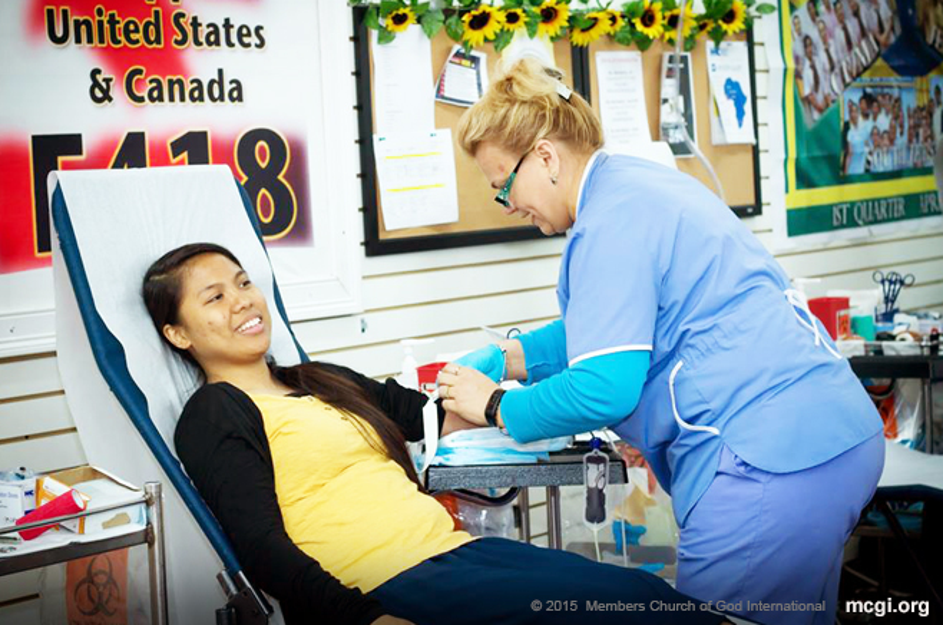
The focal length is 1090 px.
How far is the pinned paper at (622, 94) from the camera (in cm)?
377.3
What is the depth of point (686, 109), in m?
3.922
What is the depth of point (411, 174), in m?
3.248
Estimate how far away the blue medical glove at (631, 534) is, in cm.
308.6
